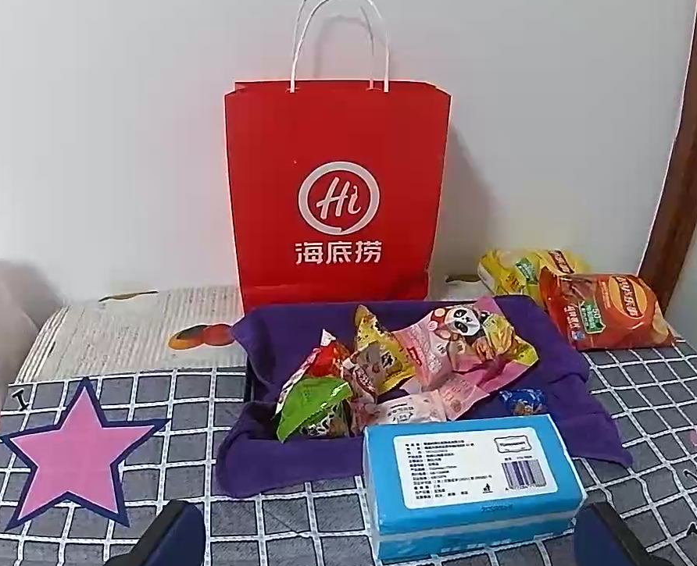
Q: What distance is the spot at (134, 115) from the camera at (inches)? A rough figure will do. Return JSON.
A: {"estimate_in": 21}
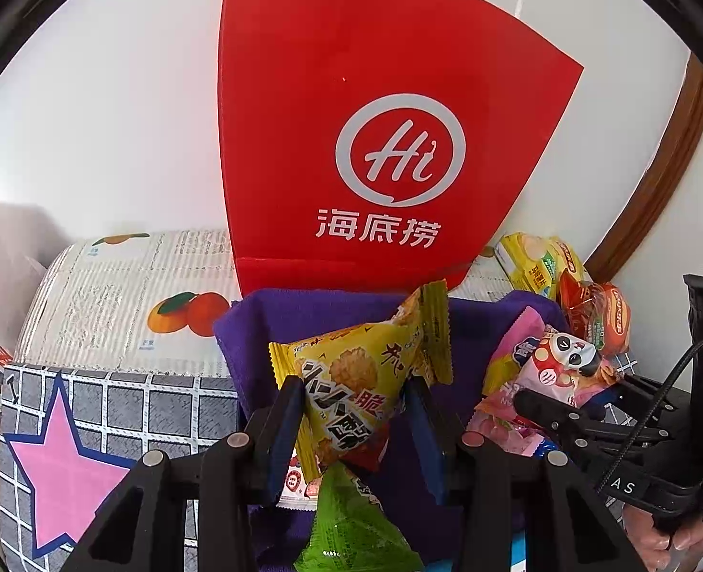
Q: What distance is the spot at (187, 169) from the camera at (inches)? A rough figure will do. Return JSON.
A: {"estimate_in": 10}
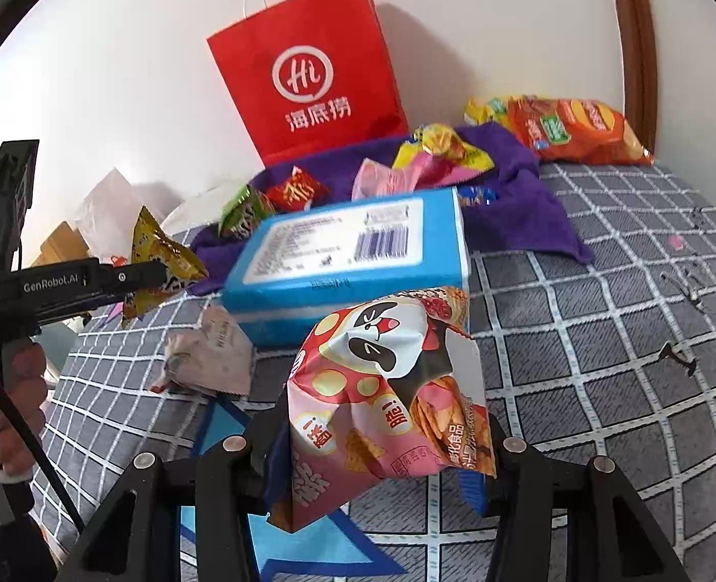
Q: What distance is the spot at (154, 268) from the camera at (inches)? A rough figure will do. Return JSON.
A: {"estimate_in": 8}
